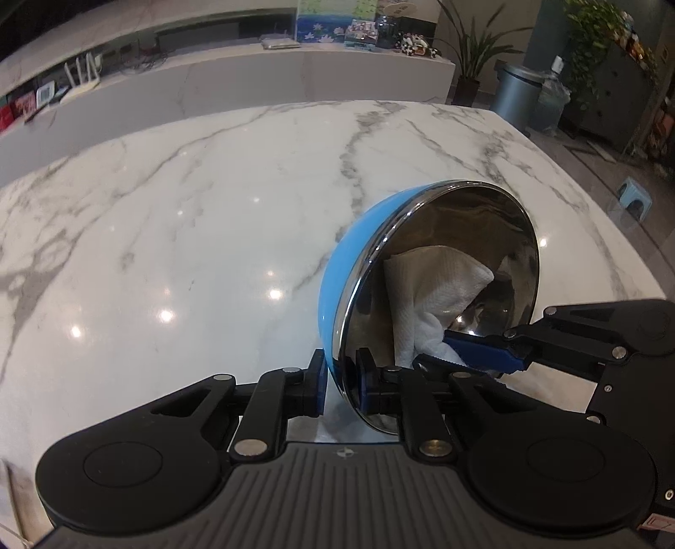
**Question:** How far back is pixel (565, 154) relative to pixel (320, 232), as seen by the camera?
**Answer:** approximately 1.254 m

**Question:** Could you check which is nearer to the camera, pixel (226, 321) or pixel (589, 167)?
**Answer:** pixel (226, 321)

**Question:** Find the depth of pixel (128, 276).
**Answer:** approximately 0.214 m

